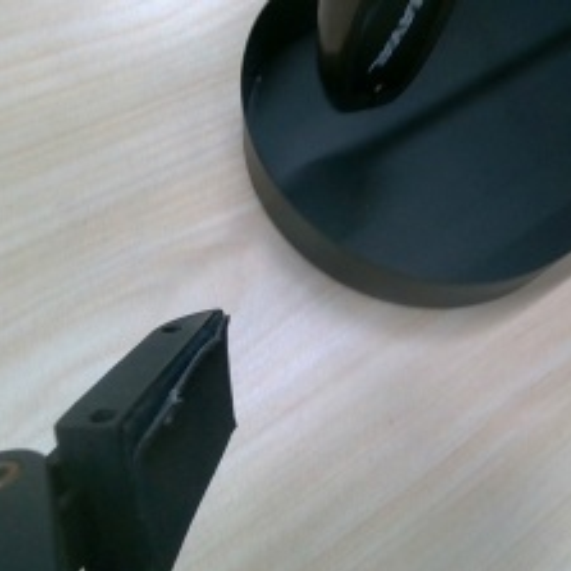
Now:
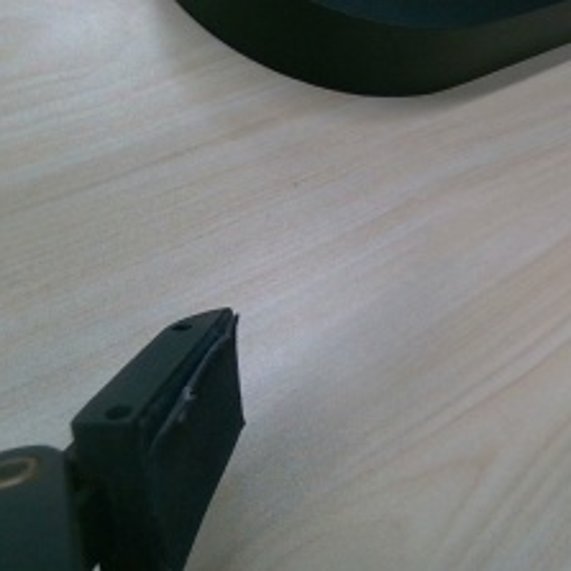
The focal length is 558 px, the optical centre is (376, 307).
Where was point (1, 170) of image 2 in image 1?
hidden
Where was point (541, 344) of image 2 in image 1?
out of view
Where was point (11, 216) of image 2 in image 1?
hidden
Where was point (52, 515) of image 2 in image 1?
on the gripper
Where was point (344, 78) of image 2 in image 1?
[431, 303]
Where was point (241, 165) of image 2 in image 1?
[345, 408]
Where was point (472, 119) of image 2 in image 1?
[548, 314]
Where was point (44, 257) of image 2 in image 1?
[201, 526]
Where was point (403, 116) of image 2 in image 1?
[484, 325]
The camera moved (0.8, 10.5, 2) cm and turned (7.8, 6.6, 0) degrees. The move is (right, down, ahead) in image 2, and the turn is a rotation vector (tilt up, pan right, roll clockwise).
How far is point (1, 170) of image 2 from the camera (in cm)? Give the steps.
Match in image 1: hidden, so can't triangulate
Estimated depth ≈ 14.3 cm
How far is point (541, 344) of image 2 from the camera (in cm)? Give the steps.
Match in image 1: out of view, so can't triangulate
Estimated depth ≈ 17.1 cm
